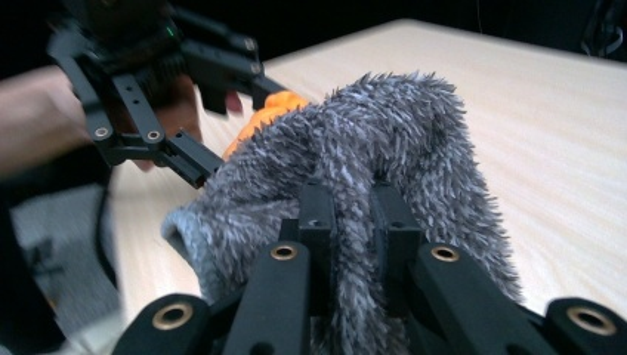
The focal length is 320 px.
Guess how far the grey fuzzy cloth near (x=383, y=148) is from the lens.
Approx. 9.1 centimetres
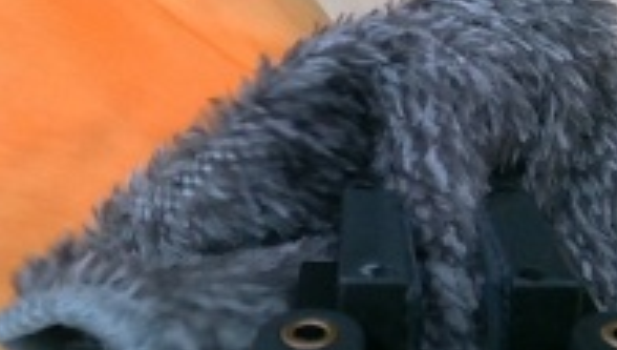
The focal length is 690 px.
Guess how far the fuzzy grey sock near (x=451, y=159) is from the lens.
Approx. 9.0 centimetres
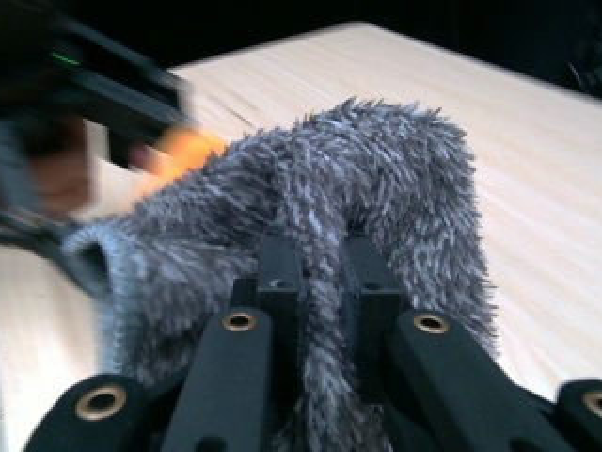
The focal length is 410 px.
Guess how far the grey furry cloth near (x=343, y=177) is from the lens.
Approx. 9.5 centimetres
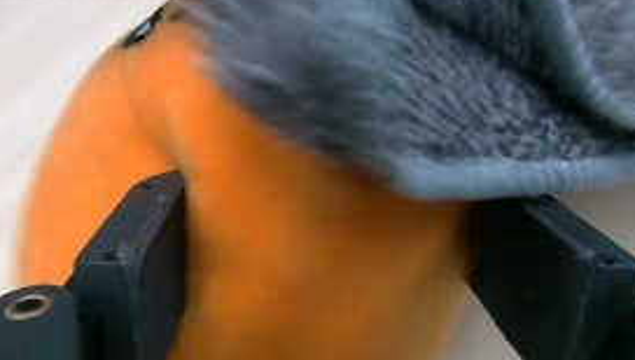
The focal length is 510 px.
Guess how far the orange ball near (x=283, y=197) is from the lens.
Approx. 8.0 centimetres
